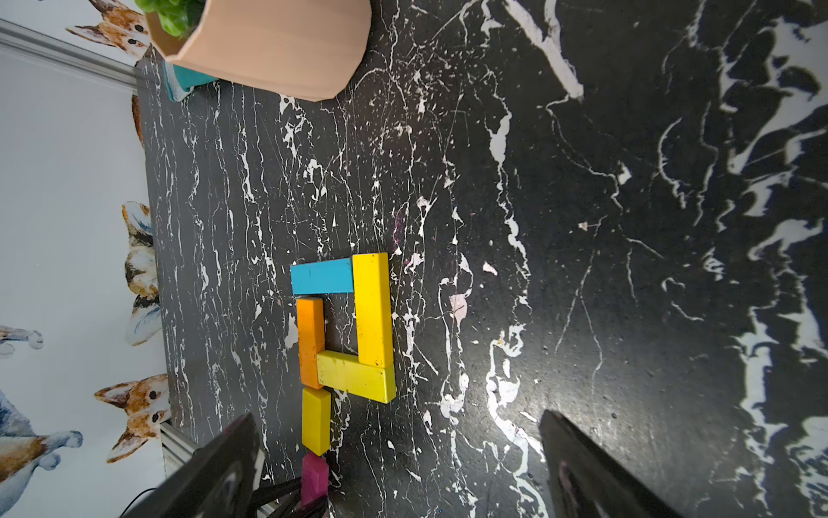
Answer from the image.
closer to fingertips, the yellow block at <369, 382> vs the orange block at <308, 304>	the yellow block
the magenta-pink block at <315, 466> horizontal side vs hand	left
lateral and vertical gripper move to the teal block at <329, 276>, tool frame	left by 0.071 metres / down by 0.046 metres
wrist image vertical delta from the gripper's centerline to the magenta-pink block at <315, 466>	down by 0.222 metres
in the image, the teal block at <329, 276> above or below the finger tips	above
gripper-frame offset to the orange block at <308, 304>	left by 0.097 metres / down by 0.080 metres / forward by 0.183 metres
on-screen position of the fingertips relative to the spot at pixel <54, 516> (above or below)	above
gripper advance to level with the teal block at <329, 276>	0.177 metres
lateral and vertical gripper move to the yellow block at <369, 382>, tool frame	left by 0.030 metres / down by 0.113 metres
